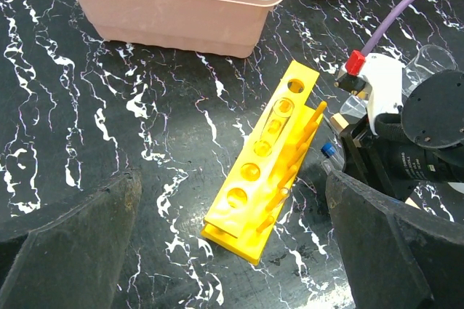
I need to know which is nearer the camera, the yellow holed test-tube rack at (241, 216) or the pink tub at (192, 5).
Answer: the yellow holed test-tube rack
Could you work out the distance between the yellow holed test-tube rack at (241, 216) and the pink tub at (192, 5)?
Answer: 26.4 centimeters
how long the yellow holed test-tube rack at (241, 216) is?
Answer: 24.4 centimeters
